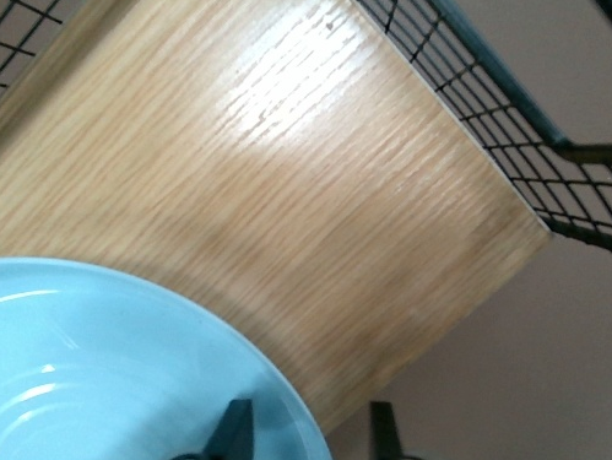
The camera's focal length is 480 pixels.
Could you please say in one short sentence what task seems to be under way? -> The gripper may be about to pick up or put down something at the light blue dish, though the photo doesn't make this certain.
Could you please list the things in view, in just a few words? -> Blue dish, wooden surface, dark wire mesh, gripper fingertips.
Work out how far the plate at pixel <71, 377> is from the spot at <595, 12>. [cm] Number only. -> 33.6
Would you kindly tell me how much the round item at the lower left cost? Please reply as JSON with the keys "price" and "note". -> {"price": null, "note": "The price can't be told from the photo."}
